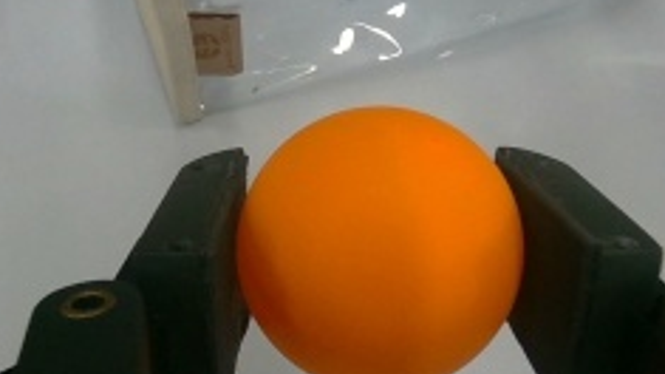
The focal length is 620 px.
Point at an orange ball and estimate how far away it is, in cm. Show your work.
Position in the image: (380, 242)
Endpoints: (239, 249), (522, 249)
Apparent size = 522 - 239 = 283 px
Physical size: about 4.1 cm
Distance from the camera = focal length * physical size / apparent size = 620 * 4.1 / 283 = 9.0 cm
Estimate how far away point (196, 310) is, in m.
0.077
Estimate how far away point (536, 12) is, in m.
0.267
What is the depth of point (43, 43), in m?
0.274
